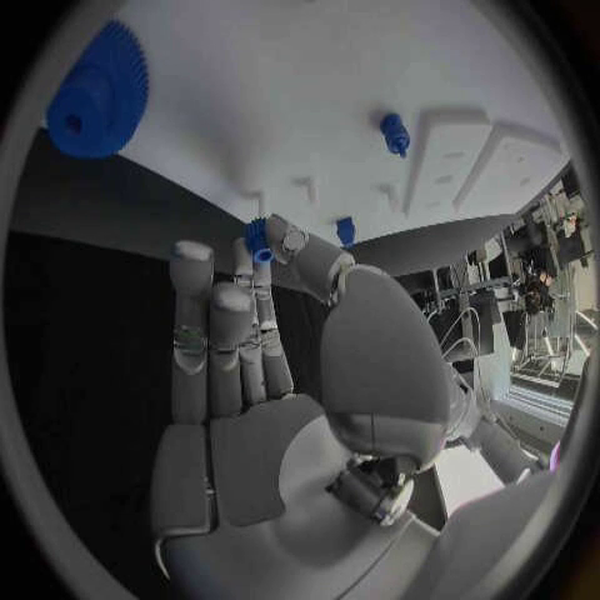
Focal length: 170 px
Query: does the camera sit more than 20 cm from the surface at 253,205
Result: no
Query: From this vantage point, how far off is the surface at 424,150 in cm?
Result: Somewhere near 7 cm.
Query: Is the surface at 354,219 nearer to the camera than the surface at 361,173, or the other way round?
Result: Looks like the surface at 361,173.
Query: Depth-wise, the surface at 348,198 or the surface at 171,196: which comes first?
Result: The surface at 171,196, by the look of it.
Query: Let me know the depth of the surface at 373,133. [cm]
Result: I'd estimate 8 cm.
